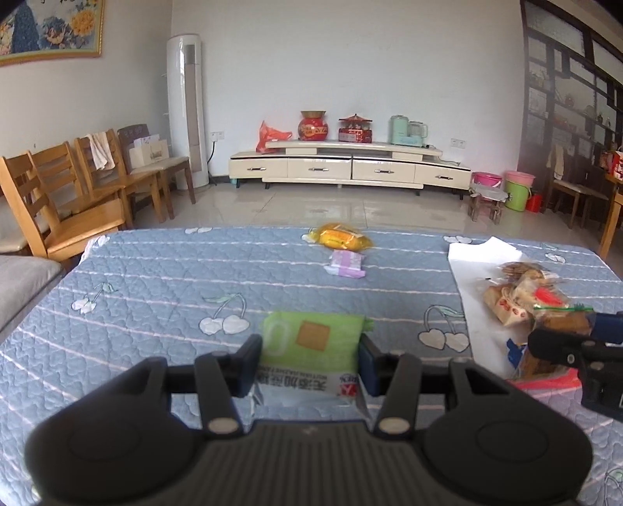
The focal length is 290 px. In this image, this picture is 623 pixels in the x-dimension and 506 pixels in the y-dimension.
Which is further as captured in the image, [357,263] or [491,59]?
[491,59]

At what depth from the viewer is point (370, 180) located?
2394 mm

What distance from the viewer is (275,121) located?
7.960 feet

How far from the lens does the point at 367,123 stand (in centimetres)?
227.6

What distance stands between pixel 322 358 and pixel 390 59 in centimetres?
277.5

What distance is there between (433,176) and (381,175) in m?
0.47

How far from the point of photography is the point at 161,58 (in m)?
1.96

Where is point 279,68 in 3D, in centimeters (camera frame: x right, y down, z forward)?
(-27.1, -184.2, 214.8)

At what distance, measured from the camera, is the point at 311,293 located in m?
0.41

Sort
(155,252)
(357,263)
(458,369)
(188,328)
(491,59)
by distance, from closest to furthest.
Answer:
(458,369) < (188,328) < (357,263) < (155,252) < (491,59)

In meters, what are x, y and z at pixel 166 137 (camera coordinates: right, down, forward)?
(-1.369, -1.299, 2.331)

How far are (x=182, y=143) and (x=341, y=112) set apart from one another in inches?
58.44

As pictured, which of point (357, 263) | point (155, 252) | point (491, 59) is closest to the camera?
point (357, 263)

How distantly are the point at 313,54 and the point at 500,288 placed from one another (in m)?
2.61

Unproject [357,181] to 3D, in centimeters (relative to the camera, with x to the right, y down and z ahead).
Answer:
(41.8, -79.1, 241.3)

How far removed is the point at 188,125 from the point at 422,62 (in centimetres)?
220.6

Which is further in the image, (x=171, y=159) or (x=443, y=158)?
(x=443, y=158)

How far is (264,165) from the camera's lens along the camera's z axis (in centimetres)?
243.0

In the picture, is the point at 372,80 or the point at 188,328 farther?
the point at 372,80

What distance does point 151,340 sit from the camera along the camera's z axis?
12.66 inches

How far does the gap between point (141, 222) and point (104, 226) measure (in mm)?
1235

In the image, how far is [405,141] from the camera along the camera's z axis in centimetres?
228.8

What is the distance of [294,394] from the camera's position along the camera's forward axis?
11.4 cm
